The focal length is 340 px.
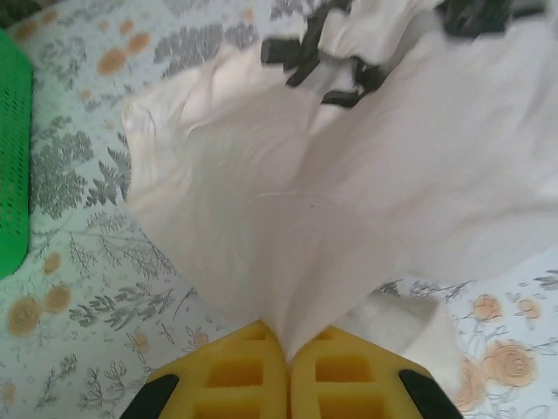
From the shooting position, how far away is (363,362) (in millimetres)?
68

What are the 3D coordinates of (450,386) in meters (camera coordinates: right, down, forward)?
(0.115, 0.121, 0.230)

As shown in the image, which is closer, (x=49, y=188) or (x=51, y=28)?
(x=49, y=188)

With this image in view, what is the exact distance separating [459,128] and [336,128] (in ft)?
0.316

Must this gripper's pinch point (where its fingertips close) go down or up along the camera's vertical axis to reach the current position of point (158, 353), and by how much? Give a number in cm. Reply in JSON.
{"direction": "down", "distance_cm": 8.9}

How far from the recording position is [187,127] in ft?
1.105

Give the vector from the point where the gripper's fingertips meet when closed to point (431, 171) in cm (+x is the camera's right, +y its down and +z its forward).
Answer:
(11.1, -6.3, 16.2)

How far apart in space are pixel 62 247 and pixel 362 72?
346 mm

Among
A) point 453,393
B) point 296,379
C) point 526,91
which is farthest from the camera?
point 526,91

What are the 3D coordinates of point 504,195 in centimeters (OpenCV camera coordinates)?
(16.6, -1.0, 25.1)

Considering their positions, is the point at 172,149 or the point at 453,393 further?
the point at 172,149

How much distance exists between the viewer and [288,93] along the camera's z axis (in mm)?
330

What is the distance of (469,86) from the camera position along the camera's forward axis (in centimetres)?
27.2

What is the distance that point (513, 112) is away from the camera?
10.34 inches

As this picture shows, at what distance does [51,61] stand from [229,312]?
0.419m

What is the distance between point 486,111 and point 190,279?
27.9 cm

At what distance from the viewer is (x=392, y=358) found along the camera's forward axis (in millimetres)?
68

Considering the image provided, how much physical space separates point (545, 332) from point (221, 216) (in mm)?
253

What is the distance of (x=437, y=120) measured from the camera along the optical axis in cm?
26.5

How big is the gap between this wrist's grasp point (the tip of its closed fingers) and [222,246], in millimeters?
198

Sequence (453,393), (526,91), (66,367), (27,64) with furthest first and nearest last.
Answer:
(27,64) > (66,367) > (526,91) > (453,393)

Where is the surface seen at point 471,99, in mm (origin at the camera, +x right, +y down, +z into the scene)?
(151, -88, 269)

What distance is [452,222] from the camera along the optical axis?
0.250 meters

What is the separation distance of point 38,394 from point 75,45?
41.2 cm

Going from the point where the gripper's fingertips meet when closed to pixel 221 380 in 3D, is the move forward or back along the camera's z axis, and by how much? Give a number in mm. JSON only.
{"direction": "back", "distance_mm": 23}

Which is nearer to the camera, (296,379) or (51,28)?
(296,379)

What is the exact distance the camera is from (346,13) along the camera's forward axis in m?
0.342
